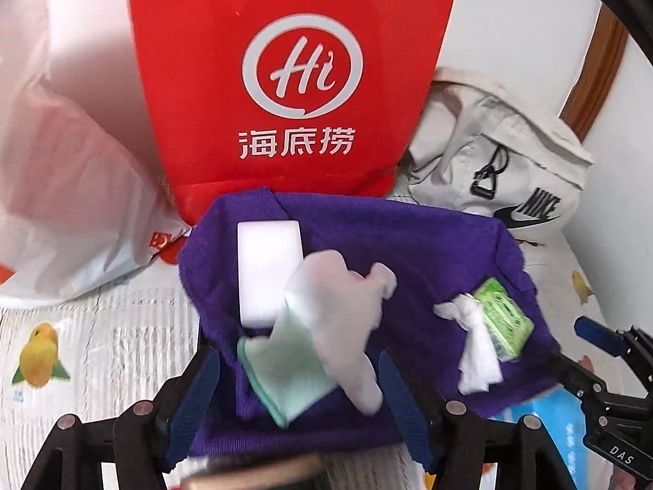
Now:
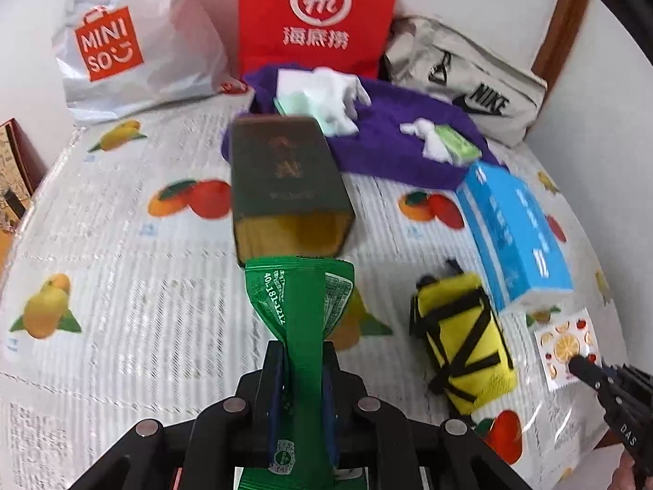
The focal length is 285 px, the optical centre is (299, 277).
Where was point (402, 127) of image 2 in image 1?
[437, 309]
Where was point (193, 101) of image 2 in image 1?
[116, 283]
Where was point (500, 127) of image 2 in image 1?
[543, 231]
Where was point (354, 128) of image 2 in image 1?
[374, 399]
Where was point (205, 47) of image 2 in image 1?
[103, 204]
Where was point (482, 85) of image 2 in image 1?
[537, 190]
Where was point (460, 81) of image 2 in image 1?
[512, 190]
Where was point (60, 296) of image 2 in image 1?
out of view
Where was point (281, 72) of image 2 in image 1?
[242, 230]
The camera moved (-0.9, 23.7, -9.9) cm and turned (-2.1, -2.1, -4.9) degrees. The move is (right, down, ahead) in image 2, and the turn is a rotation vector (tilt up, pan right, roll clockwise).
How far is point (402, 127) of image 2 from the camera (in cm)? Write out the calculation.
Match in image 1: (437, 309)
Lens distortion: too large to triangulate
Depth by eye: about 33.1 cm
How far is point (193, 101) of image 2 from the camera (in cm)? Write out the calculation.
Match in image 1: (116, 283)
Lens distortion: too large to triangulate
Depth by eye: about 33.6 cm
